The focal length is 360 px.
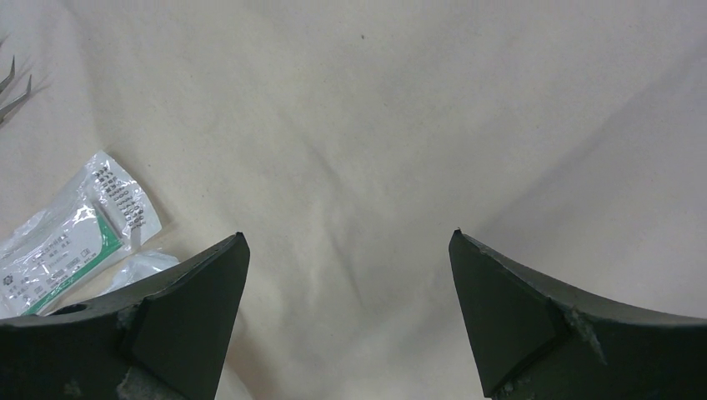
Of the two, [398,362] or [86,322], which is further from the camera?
[398,362]

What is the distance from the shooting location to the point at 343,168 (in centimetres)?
22.1

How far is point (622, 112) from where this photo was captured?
22.1 cm

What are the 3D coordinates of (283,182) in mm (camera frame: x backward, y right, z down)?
(-221, -42, -12)

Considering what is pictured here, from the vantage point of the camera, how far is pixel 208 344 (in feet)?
0.35

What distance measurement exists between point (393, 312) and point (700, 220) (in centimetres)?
20.4

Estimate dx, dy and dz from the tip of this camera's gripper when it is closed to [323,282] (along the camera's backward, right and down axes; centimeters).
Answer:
(-7.7, -1.6, 3.4)

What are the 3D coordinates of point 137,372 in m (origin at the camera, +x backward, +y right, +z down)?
(-0.073, -0.044, 0.035)

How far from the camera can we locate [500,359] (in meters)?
0.10

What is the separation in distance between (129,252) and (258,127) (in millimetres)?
110

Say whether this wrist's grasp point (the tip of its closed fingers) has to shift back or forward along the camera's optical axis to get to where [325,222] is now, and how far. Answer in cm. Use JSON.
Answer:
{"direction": "forward", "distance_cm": 7.4}

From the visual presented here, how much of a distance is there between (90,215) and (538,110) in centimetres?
28.1

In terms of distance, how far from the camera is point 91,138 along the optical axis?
0.712ft

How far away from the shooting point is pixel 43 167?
0.22 meters

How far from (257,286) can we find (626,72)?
264 millimetres

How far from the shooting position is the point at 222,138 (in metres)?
0.22

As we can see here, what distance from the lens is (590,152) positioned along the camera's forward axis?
22.2cm

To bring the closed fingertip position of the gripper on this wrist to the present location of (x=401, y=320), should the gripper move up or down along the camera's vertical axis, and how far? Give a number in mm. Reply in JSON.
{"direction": "down", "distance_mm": 59}

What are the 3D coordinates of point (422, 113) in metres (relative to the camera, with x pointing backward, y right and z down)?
(-0.219, 0.043, -0.053)

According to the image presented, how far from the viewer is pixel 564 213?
225 mm

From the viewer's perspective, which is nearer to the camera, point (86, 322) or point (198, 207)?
point (86, 322)

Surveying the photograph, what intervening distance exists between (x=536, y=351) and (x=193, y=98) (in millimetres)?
216

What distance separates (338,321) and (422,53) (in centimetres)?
17.3

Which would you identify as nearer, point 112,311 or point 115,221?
point 112,311

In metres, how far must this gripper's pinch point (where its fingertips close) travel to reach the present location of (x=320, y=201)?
0.08
